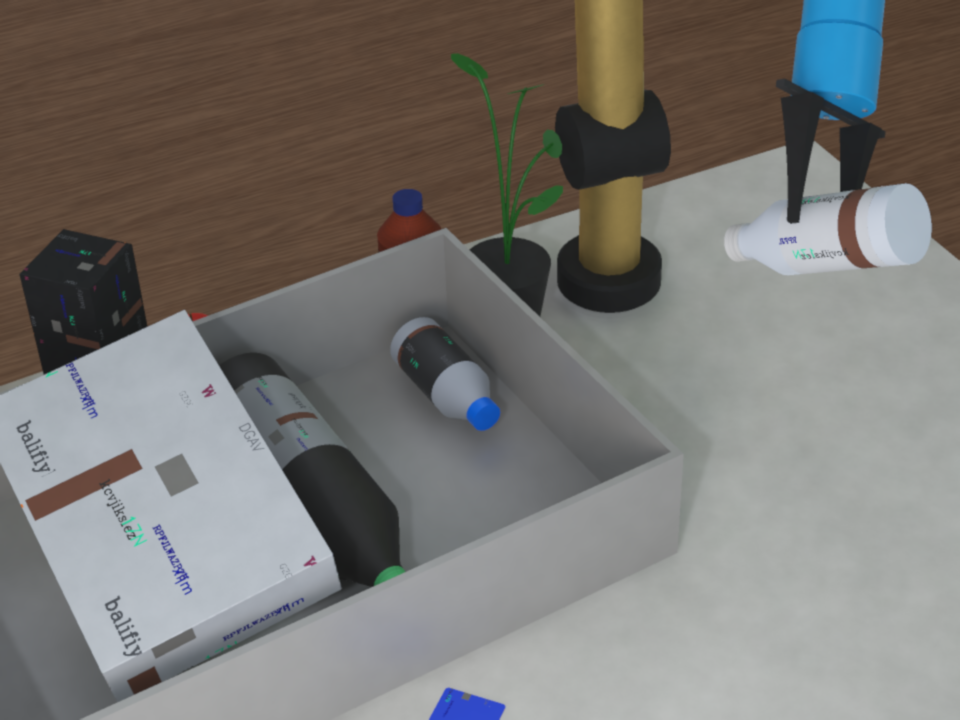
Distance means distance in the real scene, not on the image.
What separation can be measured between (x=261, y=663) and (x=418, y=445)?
383 millimetres

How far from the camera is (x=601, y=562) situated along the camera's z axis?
1.52 m

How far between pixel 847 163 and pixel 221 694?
642 mm

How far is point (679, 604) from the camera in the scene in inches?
60.06

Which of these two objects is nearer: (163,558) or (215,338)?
(163,558)

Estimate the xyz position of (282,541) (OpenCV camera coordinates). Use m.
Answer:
(-0.156, 0.144, 1.388)

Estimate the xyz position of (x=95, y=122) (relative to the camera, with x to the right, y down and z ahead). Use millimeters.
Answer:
(-856, -529, 3906)

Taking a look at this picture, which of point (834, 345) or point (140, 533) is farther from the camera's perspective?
point (834, 345)

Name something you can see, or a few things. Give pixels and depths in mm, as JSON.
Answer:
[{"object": "bottle", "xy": [837, 232], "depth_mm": 1309}]

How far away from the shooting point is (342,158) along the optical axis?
376.3 centimetres

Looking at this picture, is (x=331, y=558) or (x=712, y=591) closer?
(x=331, y=558)

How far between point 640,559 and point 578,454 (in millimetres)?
152

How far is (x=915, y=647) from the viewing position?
1480mm

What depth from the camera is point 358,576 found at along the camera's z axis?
1.49 meters

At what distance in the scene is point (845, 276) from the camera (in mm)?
1884

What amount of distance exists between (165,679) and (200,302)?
2054mm

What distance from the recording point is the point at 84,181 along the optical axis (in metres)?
3.72

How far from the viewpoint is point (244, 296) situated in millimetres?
3394
